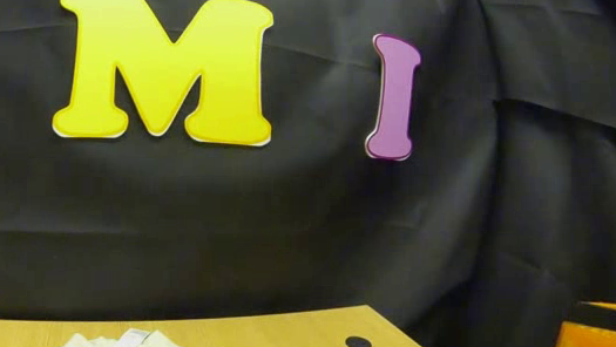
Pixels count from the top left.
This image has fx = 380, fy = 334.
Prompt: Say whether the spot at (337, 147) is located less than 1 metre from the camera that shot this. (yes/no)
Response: Yes

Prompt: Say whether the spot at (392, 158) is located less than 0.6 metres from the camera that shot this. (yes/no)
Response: No

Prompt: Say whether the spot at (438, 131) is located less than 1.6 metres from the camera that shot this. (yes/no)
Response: Yes

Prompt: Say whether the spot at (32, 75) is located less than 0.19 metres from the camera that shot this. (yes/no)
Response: No

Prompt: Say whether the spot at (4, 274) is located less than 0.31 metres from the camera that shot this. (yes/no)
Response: No

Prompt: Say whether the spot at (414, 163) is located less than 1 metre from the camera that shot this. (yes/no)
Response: Yes

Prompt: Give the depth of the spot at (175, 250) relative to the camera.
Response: About 0.545 metres

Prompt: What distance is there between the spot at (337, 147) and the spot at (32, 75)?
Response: About 0.496 metres

